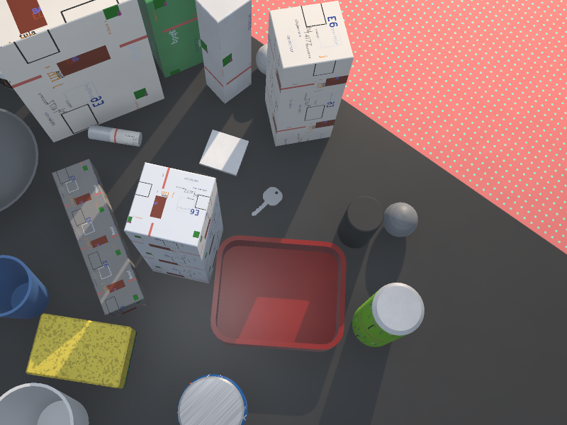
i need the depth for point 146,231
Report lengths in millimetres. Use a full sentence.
Along the camera's viewing axis, point 146,231 is 571 mm out.

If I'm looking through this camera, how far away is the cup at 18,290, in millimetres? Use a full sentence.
The cup at 18,290 sits 725 mm from the camera.

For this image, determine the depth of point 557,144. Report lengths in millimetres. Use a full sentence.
The depth at point 557,144 is 1633 mm.

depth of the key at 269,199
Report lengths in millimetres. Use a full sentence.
The range from the camera to the key at 269,199 is 777 mm.

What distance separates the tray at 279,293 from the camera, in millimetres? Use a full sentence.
The z-distance from the camera to the tray at 279,293 is 741 mm.

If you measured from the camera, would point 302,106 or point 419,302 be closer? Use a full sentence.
Comparing how far point 302,106 and point 419,302 are from the camera, the nearer is point 419,302.

